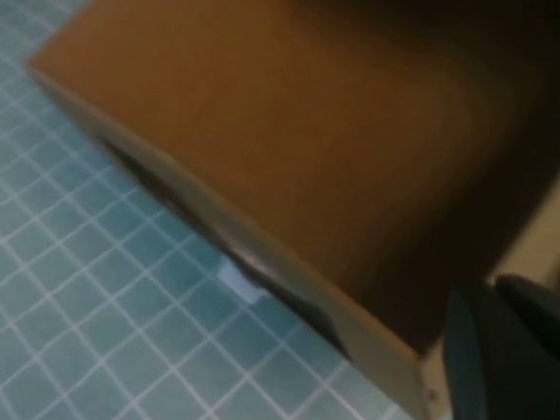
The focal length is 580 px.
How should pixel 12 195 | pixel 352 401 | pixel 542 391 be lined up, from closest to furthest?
pixel 542 391
pixel 352 401
pixel 12 195

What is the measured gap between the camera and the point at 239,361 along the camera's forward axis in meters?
0.47

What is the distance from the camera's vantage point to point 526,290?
0.11 m

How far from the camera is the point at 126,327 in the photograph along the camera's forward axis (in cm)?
49.7

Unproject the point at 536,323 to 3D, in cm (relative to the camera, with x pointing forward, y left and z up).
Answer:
(9.8, -4.2, -1.9)

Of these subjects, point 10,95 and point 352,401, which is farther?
point 10,95

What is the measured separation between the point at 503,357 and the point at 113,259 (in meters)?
0.49

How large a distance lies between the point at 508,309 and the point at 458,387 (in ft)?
0.07

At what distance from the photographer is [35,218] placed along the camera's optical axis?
583 mm

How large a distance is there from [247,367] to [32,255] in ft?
0.80

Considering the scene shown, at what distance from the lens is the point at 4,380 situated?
0.48 m

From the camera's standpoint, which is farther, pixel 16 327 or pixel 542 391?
pixel 16 327

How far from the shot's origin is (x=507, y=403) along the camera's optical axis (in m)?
0.07

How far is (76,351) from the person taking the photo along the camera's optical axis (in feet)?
1.60

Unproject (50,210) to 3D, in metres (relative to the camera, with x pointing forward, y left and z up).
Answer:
(0.589, 0.233, 0.000)

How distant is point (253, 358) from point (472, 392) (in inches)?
15.13

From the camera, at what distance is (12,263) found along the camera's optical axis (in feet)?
1.81

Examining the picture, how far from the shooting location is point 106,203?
1.921ft

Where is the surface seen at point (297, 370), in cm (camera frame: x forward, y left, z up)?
(45.8, -1.4, -12.6)

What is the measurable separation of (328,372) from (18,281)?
298 millimetres

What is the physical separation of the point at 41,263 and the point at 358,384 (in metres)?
0.31

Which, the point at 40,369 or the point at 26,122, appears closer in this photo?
the point at 40,369

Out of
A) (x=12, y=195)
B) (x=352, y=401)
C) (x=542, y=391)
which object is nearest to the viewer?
(x=542, y=391)
